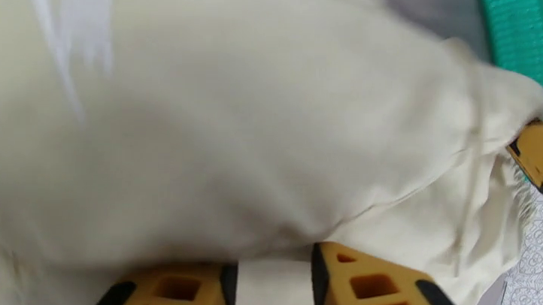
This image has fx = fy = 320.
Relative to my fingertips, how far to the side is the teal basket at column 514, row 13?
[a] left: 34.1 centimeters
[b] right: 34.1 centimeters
[b] right: 34.1 centimeters
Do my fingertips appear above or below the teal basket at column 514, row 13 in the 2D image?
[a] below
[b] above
[a] below
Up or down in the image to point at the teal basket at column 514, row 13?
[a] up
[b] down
[a] up
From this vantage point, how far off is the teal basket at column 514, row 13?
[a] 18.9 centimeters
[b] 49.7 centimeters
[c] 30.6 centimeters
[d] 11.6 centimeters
[c] 30.6 centimeters
